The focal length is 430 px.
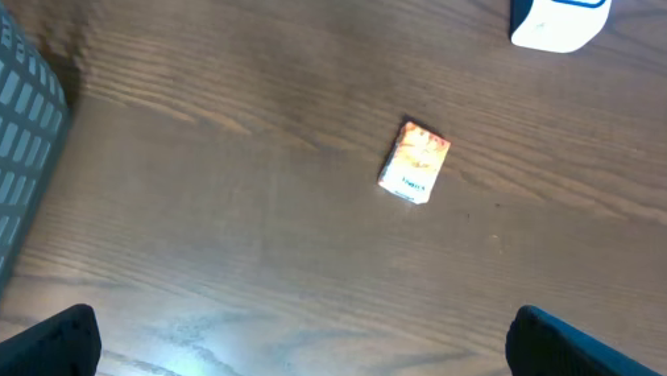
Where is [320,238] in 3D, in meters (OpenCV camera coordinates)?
(-0.014, 0.054, 0.461)

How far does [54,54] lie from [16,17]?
0.195ft

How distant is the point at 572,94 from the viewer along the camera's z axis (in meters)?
0.540

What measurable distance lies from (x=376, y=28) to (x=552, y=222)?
30.4 cm

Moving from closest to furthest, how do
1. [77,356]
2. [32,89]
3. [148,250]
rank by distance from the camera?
[77,356], [32,89], [148,250]

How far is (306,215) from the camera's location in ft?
1.514

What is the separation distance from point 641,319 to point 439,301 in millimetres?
242

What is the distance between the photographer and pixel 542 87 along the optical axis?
53.3 cm

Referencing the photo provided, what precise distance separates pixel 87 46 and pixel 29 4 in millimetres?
80

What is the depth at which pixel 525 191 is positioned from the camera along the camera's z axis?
20.11 inches

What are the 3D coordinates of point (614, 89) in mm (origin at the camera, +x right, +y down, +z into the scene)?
(349, -123, 552)

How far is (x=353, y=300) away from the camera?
460 mm

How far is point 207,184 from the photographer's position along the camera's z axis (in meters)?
0.447

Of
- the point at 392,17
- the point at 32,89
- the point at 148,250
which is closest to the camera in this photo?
the point at 32,89

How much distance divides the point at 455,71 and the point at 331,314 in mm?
314

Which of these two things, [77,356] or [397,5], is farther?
[397,5]

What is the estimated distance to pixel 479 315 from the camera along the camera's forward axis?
0.482 metres

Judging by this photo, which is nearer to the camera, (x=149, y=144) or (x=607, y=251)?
(x=149, y=144)

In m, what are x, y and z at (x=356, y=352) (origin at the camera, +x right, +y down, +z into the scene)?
(0.023, 0.172, 0.453)

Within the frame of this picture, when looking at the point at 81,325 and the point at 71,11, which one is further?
the point at 71,11

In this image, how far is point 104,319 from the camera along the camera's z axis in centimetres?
41.4

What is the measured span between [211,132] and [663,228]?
542 millimetres

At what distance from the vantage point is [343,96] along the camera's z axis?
19.14 inches
